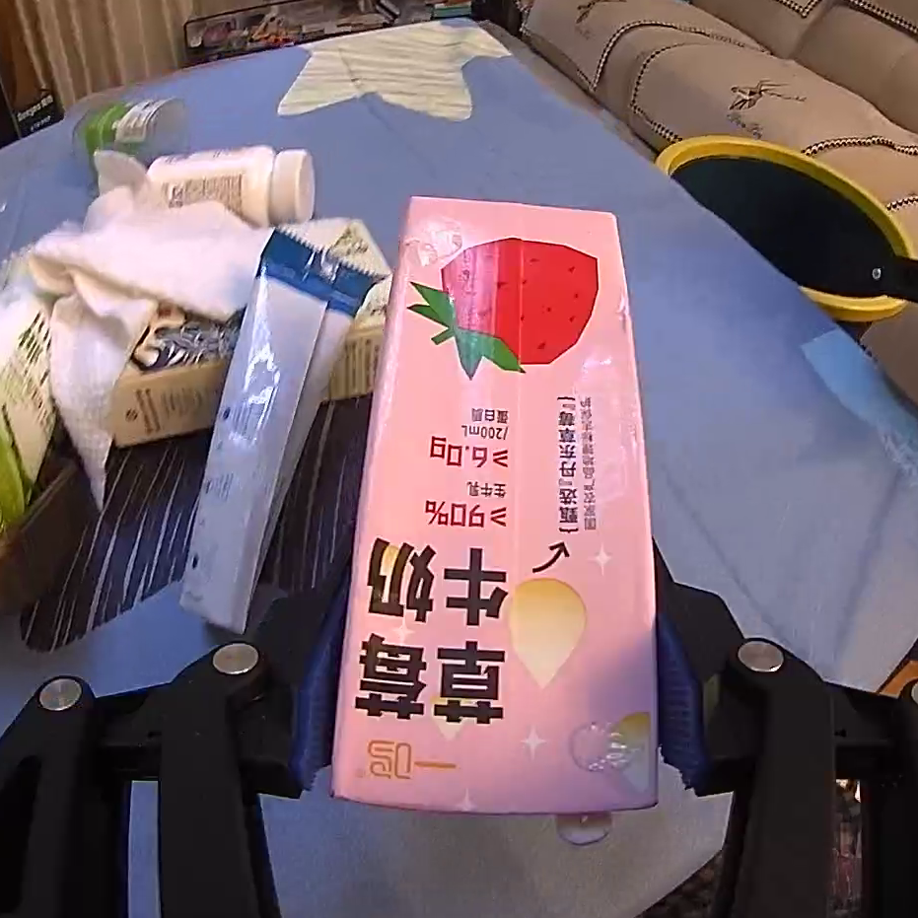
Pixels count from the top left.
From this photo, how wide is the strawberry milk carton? 1.8 inches
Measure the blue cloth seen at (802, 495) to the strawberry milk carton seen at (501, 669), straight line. 6.6 inches
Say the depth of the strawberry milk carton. 3.3 inches
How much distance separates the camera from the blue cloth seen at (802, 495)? 8.1 inches
